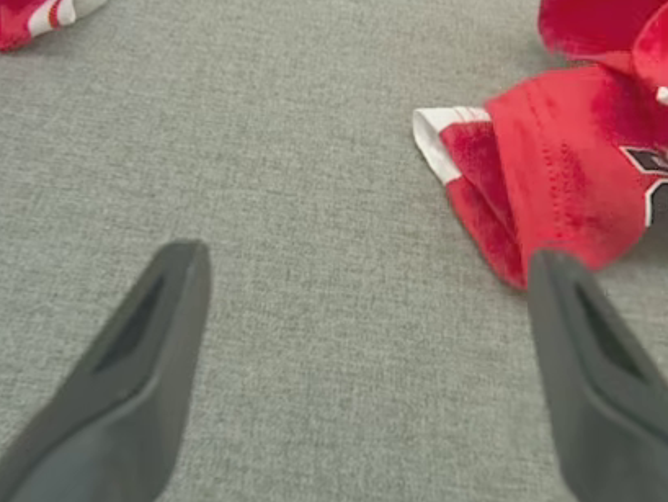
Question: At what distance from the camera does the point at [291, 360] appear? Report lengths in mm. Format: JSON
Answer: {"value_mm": 204}

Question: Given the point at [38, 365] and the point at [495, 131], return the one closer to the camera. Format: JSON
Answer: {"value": "point at [38, 365]"}

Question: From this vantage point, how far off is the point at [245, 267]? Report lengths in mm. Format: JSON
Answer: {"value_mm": 221}

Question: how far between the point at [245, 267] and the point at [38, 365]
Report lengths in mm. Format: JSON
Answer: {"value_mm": 59}

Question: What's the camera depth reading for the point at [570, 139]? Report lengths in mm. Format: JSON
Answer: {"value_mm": 219}

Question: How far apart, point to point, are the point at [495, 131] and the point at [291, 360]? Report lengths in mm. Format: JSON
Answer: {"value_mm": 87}

